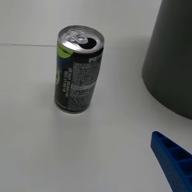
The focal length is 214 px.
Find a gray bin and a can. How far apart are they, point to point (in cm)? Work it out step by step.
Gray bin: at (180, 29), depth ~ 24.7 cm
Can: at (79, 69), depth ~ 23.3 cm
Gap in the image plane ~ 12.8 cm
Depth gap = 24.7 - 23.3 = 1.4 cm
Total distance = sqrt(gap in the image plane**2 + depth gap**2) = sqrt(12.8**2 + 1.4**2) = 12.9 cm
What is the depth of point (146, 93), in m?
0.331
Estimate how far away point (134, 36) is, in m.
0.444
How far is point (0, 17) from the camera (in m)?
0.450
